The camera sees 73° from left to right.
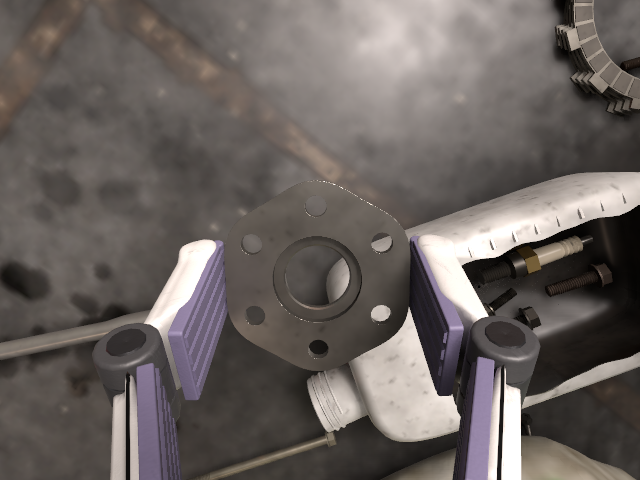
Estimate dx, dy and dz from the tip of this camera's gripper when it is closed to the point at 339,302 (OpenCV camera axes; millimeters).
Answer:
(7, 5, 6)

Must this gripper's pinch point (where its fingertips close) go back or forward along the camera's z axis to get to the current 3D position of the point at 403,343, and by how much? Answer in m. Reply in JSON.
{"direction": "forward", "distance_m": 0.081}

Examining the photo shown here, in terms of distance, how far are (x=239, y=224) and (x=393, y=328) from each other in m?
0.059

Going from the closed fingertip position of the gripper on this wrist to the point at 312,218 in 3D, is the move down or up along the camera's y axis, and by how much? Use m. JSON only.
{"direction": "up", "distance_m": 0.022}

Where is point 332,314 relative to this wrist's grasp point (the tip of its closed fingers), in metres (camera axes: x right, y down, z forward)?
(0.005, 0.009, 0.007)

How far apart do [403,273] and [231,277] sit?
0.178 feet

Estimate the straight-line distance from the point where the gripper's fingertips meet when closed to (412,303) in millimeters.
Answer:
31

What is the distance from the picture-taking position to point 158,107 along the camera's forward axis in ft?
0.831

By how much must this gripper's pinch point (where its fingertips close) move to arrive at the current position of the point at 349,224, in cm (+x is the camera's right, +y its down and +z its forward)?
(1.0, -2.0, -0.3)

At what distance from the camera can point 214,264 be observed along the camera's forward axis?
0.130m

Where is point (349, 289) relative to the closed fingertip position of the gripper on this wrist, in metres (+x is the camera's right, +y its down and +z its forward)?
(0.010, 0.001, 0.005)

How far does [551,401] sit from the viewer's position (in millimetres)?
295

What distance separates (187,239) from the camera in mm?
265

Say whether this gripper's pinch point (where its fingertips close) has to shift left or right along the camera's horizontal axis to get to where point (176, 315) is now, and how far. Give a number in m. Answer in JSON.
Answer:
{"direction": "left", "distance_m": 0.035}

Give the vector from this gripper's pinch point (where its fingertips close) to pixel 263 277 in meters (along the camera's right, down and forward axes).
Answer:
(-0.017, -0.003, 0.002)

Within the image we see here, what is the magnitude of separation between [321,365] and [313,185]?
0.194 feet

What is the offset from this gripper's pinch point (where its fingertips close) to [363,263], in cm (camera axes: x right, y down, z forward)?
(1.4, -0.8, 0.0)

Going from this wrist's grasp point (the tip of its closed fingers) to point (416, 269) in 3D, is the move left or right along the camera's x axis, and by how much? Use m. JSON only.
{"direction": "right", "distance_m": 0.030}

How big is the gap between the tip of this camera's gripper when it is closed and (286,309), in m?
0.013

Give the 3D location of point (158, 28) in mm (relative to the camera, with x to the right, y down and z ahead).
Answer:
(-92, -121, 247)
